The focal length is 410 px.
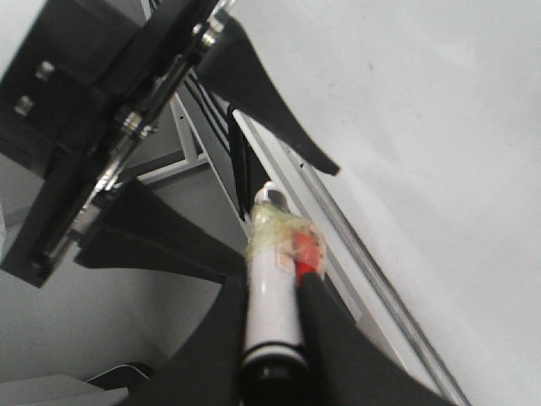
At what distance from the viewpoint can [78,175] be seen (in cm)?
15.3

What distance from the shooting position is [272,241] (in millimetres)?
126

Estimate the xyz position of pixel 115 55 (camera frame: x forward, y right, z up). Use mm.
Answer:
(135, -51, 45)

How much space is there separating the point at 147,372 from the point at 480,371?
2.921 feet

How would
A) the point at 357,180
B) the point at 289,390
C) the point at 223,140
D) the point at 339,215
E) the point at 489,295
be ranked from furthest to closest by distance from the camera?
the point at 223,140 → the point at 339,215 → the point at 357,180 → the point at 489,295 → the point at 289,390

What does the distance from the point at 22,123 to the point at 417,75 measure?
0.499ft

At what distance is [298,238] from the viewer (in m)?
0.13

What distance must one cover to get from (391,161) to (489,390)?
129 mm

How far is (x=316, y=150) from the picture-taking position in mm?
162

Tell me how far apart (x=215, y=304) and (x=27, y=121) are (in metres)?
0.09

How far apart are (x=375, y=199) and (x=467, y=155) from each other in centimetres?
8.7

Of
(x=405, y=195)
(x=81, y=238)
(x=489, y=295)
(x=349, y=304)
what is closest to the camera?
(x=81, y=238)

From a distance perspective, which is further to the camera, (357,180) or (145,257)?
(357,180)

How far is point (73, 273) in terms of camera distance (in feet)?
3.78

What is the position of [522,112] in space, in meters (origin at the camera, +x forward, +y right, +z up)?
(0.139, 0.083, 0.027)

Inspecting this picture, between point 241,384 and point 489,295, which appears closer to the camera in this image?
point 241,384

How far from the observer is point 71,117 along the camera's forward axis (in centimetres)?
13.4

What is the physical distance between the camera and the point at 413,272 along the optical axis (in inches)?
9.62

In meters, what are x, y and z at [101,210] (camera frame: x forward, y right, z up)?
(0.157, -0.065, -0.006)

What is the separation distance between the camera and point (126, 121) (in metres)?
0.15

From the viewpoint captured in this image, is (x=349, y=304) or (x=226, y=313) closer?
(x=226, y=313)

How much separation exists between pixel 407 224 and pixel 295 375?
0.17 m

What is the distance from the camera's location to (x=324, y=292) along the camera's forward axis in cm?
9.9
